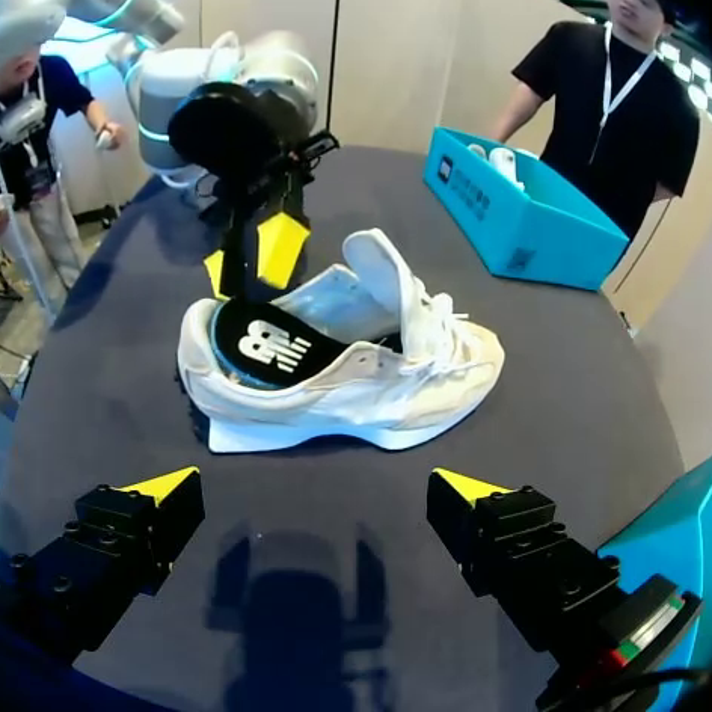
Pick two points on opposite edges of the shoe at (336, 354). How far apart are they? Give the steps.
Real span ≈ 14.0 cm
Edges: (306, 284), (376, 444)
Apparent span = √((376 − 306)² + (444 − 284)²) = 175 px
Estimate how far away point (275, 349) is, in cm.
20.9
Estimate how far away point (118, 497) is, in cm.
7.4
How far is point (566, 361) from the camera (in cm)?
33.5
